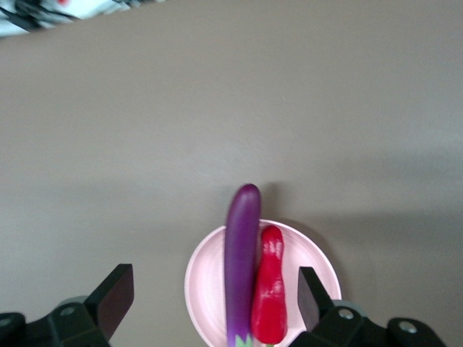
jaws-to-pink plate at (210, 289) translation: left: 0.023 metres / down: 0.112 metres / forward: 0.212 metres
